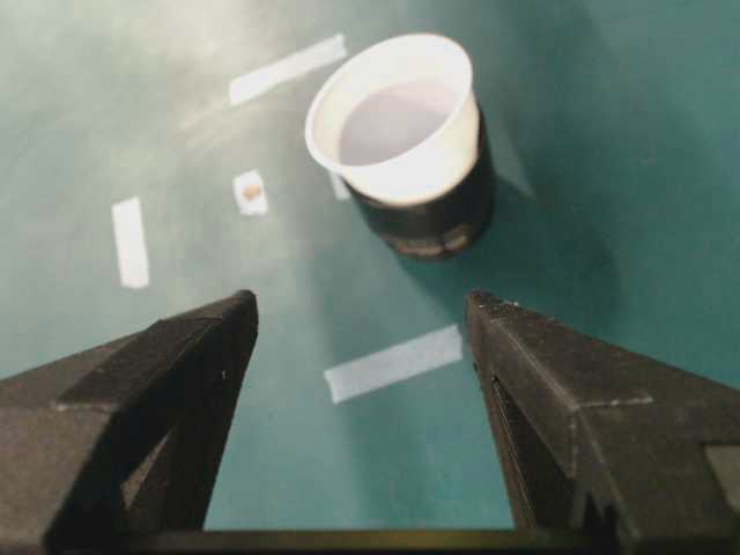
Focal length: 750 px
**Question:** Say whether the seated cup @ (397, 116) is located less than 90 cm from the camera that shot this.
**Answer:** Yes.

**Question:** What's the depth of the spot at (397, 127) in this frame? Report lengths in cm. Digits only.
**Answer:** 37.4

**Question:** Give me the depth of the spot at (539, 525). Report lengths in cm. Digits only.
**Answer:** 11.4

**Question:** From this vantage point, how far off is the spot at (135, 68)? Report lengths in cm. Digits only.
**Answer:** 51.1

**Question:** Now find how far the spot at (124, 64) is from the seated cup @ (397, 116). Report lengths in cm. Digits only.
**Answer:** 24.2

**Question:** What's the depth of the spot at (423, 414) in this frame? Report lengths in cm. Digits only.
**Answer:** 36.4

